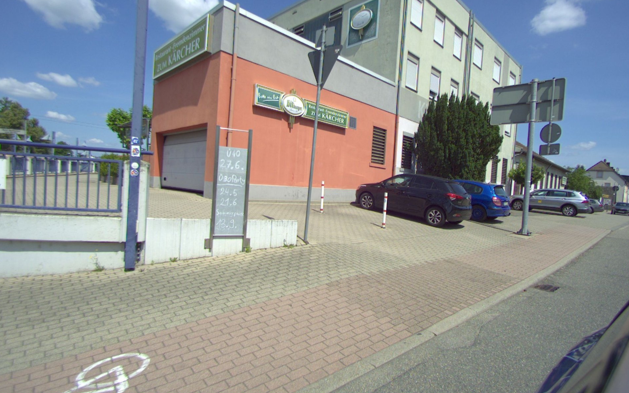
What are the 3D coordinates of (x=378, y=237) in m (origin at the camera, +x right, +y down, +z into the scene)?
(1.48, 0.90, 7.59)

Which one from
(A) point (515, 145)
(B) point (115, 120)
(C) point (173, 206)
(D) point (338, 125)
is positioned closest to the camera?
(C) point (173, 206)

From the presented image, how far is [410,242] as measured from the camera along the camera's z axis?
744cm

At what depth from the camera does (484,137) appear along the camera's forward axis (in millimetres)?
14730

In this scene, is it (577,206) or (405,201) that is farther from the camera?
(577,206)

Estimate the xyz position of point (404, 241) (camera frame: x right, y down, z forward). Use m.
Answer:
(2.04, 0.99, 7.47)

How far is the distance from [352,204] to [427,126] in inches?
219

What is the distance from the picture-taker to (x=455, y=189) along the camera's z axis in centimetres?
994

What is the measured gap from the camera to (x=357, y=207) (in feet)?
38.3

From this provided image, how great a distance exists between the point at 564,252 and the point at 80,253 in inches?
387

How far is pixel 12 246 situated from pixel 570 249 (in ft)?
36.5

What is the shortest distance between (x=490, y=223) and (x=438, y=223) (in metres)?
3.19

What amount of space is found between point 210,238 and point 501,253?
625 cm

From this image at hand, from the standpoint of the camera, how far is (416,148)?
1575 centimetres

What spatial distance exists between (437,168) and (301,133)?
24.0 feet

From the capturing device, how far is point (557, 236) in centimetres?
1017

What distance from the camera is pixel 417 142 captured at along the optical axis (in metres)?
16.4

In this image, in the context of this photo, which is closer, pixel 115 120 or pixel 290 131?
pixel 290 131

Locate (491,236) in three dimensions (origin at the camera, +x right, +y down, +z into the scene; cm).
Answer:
(515, 111, 962)

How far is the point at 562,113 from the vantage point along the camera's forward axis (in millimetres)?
10096

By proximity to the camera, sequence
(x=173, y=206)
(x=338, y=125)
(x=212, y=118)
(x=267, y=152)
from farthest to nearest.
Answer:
(x=338, y=125), (x=267, y=152), (x=212, y=118), (x=173, y=206)

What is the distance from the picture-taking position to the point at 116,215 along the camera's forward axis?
4.86m

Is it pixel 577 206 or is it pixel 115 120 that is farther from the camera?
pixel 115 120
